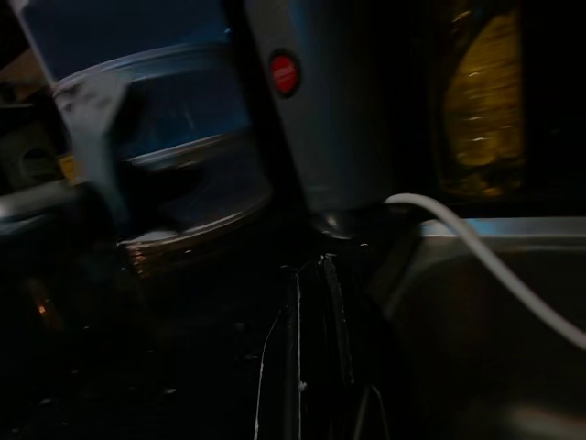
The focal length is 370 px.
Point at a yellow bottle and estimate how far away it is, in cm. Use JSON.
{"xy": [482, 93], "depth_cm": 34.8}
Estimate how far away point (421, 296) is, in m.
0.31
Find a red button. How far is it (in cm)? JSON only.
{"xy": [285, 71], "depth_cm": 36.9}
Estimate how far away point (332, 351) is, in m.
0.07
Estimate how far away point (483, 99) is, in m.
0.35
